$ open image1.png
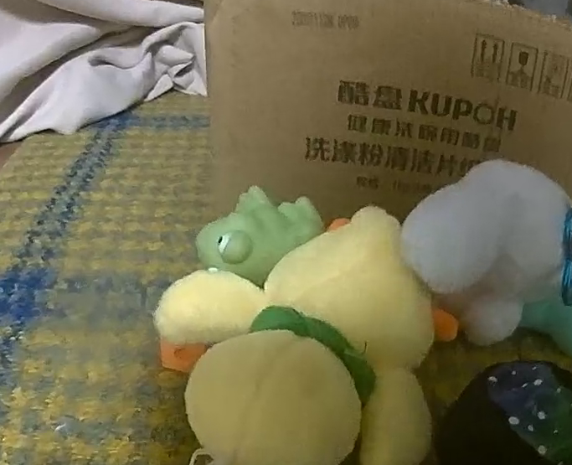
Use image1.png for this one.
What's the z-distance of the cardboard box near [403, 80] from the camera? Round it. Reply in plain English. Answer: Around 26 centimetres.
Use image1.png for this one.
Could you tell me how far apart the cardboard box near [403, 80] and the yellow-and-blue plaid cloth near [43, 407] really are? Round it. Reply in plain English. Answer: Roughly 24 centimetres.
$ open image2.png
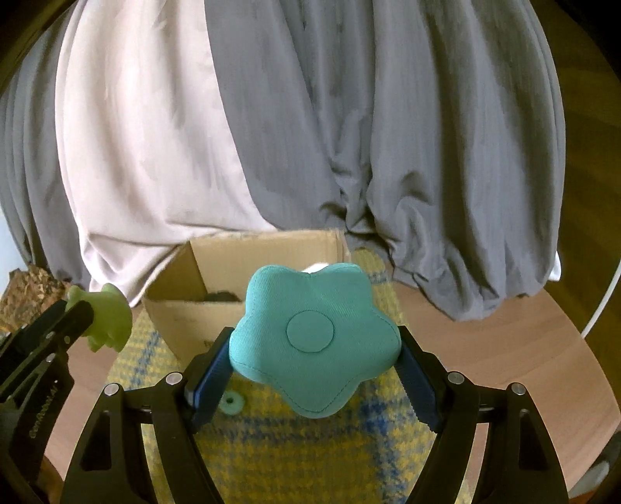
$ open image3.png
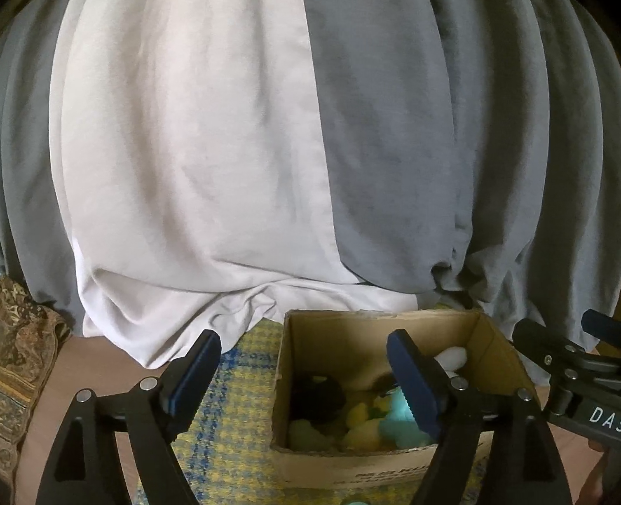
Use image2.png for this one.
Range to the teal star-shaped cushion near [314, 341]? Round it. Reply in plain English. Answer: Around 10 centimetres.
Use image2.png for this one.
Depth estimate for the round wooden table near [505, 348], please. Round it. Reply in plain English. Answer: It's about 29 centimetres away.
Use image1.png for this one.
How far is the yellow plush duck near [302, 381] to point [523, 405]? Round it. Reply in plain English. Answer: approx 7 centimetres
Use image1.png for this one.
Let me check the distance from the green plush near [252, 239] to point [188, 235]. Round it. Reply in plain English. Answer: Roughly 9 centimetres.
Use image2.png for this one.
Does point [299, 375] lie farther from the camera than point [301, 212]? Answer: no
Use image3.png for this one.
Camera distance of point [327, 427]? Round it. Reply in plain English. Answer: 25 centimetres from the camera.
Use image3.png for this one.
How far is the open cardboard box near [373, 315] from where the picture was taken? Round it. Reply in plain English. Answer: 25 centimetres, roughly.
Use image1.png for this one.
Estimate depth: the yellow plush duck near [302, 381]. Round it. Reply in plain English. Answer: Roughly 15 centimetres from the viewpoint.
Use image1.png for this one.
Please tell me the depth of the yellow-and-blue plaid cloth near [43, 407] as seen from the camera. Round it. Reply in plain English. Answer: That's 19 centimetres.
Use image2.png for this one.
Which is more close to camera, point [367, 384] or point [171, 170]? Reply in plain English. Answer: Pretty sure it's point [367, 384].
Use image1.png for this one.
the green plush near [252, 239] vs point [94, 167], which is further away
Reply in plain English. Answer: Point [94, 167] is farther.
